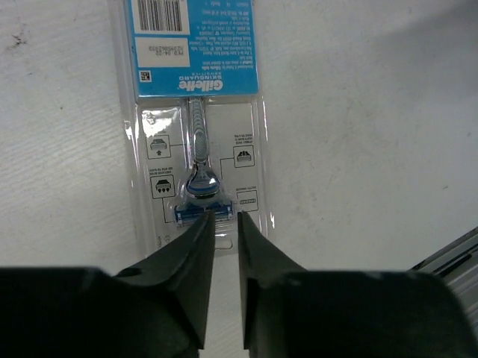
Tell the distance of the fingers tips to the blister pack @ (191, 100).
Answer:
8.8 cm
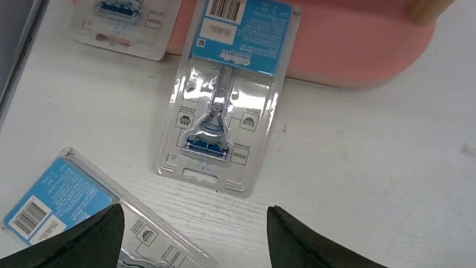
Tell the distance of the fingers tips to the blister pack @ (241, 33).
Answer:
22.2 cm
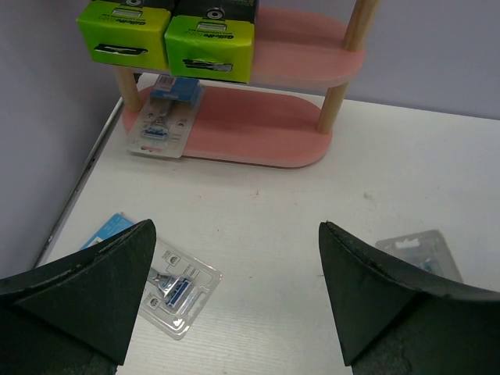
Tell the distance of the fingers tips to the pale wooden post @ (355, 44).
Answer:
39.1 cm
